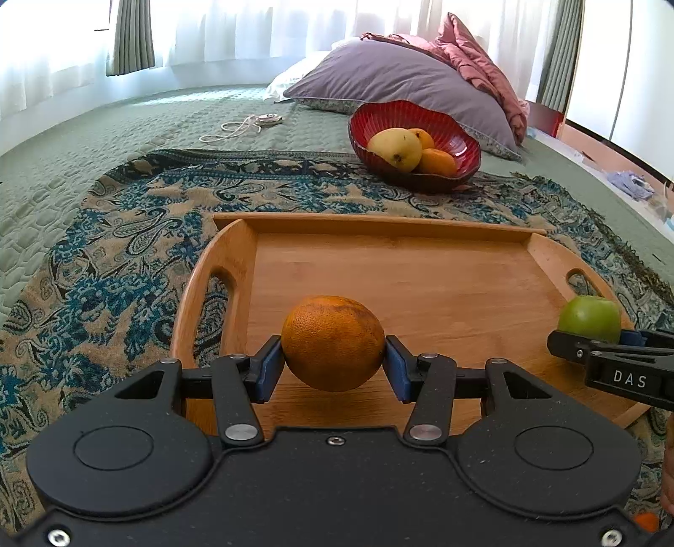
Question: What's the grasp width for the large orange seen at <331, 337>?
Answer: 4.6 cm

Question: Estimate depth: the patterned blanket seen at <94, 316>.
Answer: 19.1 cm

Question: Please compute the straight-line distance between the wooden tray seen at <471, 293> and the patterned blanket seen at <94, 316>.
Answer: 31.0 cm

